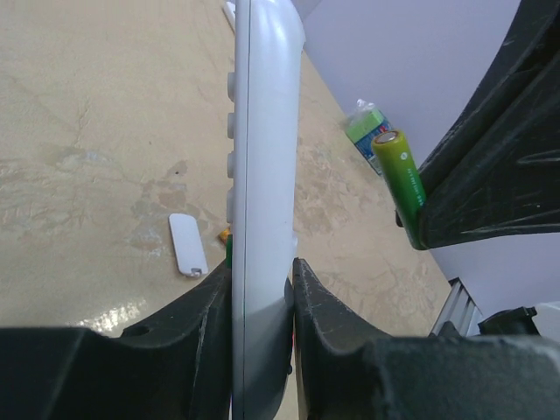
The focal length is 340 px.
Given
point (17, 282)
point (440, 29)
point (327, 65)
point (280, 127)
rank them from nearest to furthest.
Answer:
1. point (280, 127)
2. point (17, 282)
3. point (440, 29)
4. point (327, 65)

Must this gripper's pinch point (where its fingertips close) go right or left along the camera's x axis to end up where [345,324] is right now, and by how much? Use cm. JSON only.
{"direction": "right", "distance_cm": 2.2}

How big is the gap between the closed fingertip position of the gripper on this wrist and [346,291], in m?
0.311

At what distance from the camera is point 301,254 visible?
1.341 ft

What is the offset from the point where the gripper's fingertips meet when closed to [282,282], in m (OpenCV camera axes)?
(0.007, -0.004, -0.047)

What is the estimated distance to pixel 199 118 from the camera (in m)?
0.401

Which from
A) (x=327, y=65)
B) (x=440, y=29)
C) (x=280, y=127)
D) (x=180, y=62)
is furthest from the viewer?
(x=327, y=65)

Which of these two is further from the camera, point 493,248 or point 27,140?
point 493,248

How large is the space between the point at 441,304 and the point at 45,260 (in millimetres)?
628

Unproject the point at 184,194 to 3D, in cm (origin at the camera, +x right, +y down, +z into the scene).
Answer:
(-9.7, -1.7, 32.6)

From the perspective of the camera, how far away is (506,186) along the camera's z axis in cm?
10.6

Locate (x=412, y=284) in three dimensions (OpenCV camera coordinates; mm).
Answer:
(219, 125, 587)

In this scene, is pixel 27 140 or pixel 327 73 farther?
pixel 327 73

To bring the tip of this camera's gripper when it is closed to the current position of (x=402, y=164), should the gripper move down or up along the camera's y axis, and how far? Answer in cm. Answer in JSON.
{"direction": "up", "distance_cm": 3.9}

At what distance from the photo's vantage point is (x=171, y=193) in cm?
31.6

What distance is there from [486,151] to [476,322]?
2.360 ft

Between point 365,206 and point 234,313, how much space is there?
21.24 inches

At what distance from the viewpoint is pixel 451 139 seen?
0.116 m

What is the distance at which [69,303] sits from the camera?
21.3 cm

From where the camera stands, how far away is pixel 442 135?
0.729m

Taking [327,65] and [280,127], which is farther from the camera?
[327,65]

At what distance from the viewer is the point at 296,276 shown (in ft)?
0.397

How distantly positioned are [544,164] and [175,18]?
1.688 feet

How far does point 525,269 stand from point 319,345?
2.597 feet

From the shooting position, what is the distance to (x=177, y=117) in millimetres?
375

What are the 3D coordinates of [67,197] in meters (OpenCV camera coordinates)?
(-0.159, -0.011, 0.246)

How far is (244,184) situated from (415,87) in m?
0.766
